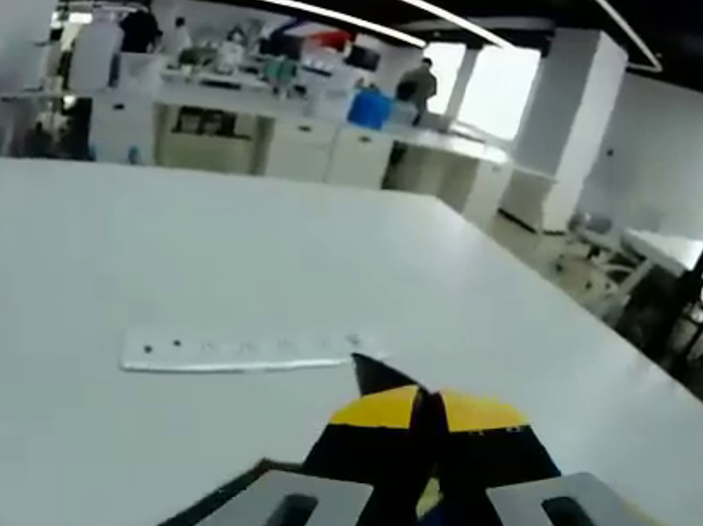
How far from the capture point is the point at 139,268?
426 mm

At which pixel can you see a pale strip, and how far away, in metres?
(240,349), 0.360 metres

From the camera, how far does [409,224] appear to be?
0.804 m

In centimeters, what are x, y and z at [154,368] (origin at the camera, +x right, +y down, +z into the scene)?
(-19.2, 10.1, 30.2)

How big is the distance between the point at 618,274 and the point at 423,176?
196.9 centimetres

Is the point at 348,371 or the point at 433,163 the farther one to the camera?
the point at 433,163

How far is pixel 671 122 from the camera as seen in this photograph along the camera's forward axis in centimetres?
302.0

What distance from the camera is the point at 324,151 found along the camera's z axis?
2201mm

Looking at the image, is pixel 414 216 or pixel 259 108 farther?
pixel 259 108

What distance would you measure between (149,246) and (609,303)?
2452 mm

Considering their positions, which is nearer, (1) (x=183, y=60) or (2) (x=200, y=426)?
(2) (x=200, y=426)

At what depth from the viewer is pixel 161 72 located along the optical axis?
1829 millimetres

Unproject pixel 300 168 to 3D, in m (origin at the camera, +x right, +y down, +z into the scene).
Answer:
(-0.332, -0.579, 2.204)

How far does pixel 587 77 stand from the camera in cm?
307.7

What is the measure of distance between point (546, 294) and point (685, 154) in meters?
4.494

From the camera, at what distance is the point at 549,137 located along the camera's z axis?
3614 mm

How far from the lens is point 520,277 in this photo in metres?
0.676

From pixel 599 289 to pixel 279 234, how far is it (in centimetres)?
295.3
